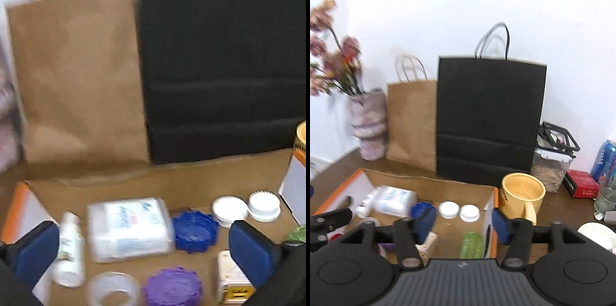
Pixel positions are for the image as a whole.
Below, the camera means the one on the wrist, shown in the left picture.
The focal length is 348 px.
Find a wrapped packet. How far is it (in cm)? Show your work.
Position in the image: (130, 235)
Opposite edges: (88, 234), (171, 222)
Span in the image = sqrt((171 - 88)^2 + (234 - 222)^2) = 84 px
Real span: about 8.5 cm
Distance = focal length * real span / span in the image = 348 * 8.5 / 84 = 35.2 cm
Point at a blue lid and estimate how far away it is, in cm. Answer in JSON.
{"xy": [195, 231], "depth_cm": 36.0}
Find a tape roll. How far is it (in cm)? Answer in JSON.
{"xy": [112, 296], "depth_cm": 30.1}
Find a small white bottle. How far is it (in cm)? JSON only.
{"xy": [70, 249], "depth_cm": 33.7}
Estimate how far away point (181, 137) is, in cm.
50.2
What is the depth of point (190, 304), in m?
0.27
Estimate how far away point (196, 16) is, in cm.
43.0
